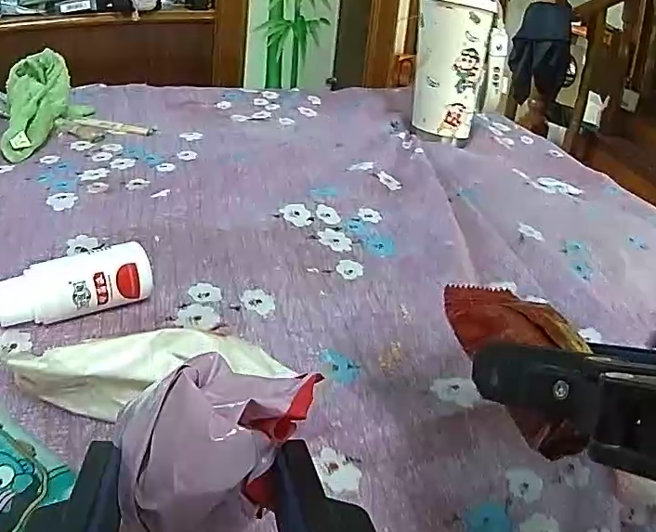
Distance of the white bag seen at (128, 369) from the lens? 184 mm
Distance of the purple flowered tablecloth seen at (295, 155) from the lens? 509 mm
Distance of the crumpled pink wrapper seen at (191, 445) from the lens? 107 mm
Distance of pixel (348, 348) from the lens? 279 mm
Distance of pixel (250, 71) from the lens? 999 mm
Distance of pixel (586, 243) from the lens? 434 mm
